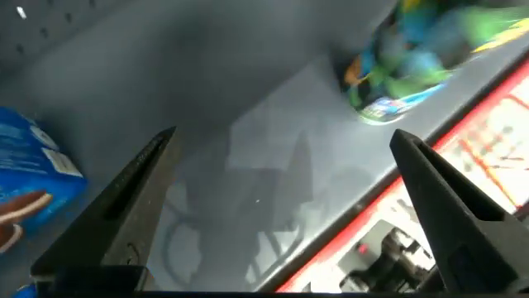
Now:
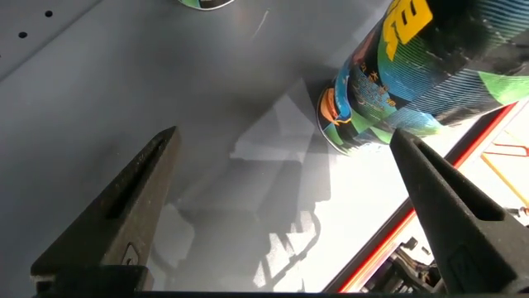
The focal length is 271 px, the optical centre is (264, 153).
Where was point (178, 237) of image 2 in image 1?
[251, 141]
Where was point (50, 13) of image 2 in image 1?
out of view
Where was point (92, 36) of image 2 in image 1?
out of view
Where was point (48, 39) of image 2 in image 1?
out of view
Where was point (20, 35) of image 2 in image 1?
out of view
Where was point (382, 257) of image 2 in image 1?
hidden
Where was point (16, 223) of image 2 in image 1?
[122, 117]
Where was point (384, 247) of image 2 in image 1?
hidden
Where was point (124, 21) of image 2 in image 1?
out of view
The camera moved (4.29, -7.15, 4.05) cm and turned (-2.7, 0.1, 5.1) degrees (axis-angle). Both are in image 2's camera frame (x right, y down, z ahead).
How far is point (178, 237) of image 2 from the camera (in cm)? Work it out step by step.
Same point in image 1: (251, 141)
Lens distortion: small
Corrected for the turn = (251, 141) rotated by (2.7, -0.1, -5.1) degrees = (249, 129)
Shift in y = 129 − 237 = -108 px
Pixels from centre = 129 − 153 = -24 px
Depth = (focal length × move down − pixels from centre × move ahead) / shift = (271 × (-7.15) − (-24) × 4.05) / (-108) = (-1937.65 − (-97.2)) / (-108) = -1840.45 / (-108) = 17.0 cm
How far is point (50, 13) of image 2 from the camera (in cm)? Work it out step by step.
Same point in image 1: out of view, so can't triangulate
Depth ≈ 18.9 cm
